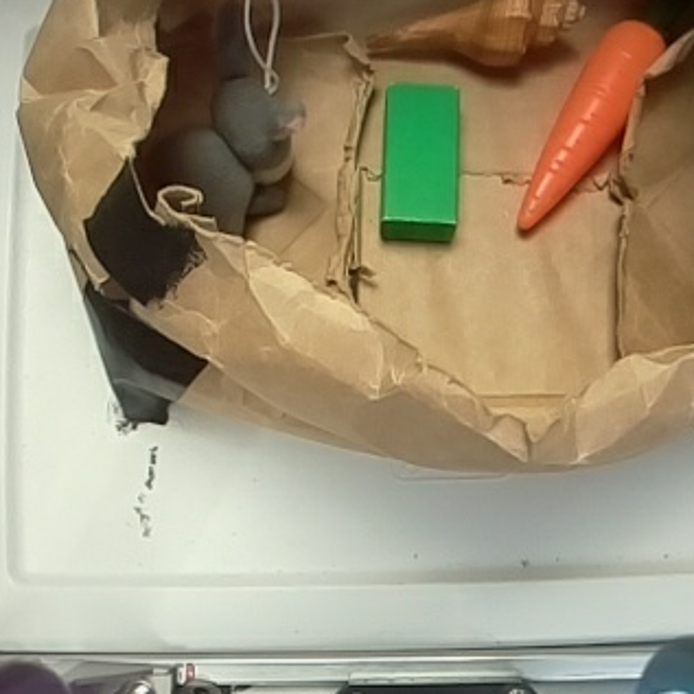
object width the carrot (inches):
0.9
the green block grasp width (inches):
1.2
the white tray at (198, 535) distance from the grey plush toy at (235, 163) (inches):
5.7
